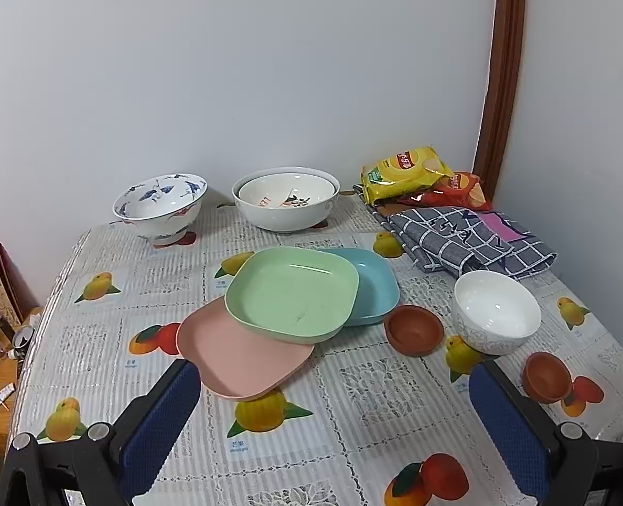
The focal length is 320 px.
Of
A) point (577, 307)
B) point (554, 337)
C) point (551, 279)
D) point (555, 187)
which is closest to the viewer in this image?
point (554, 337)

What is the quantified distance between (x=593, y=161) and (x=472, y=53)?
380 millimetres

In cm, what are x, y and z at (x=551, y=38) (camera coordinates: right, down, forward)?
(51.8, -49.8, 44.7)

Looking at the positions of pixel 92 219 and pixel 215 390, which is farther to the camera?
pixel 92 219

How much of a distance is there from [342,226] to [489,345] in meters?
0.346

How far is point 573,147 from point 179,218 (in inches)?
30.80

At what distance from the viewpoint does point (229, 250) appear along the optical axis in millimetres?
520

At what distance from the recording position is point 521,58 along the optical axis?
0.554 m

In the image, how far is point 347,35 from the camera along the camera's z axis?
0.539 m

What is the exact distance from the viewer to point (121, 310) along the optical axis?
15.77 inches

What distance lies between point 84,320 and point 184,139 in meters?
0.381

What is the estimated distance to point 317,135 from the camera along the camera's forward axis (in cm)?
64.4

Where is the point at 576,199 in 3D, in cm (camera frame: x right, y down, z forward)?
(55.7, -12.5, 50.8)

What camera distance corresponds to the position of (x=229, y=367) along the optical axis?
1.093ft

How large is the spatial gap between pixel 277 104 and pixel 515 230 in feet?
1.705

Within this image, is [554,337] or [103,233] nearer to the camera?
[554,337]

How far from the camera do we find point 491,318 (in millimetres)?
380

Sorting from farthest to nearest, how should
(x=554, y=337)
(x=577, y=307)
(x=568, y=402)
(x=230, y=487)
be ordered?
1. (x=577, y=307)
2. (x=554, y=337)
3. (x=568, y=402)
4. (x=230, y=487)

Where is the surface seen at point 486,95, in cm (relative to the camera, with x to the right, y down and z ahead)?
(43.6, -41.0, 66.4)

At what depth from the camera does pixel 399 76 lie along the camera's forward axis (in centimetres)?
60.8

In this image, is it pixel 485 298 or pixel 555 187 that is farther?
pixel 555 187

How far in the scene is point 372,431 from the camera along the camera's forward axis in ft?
0.898

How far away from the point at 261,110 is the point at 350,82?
0.189m
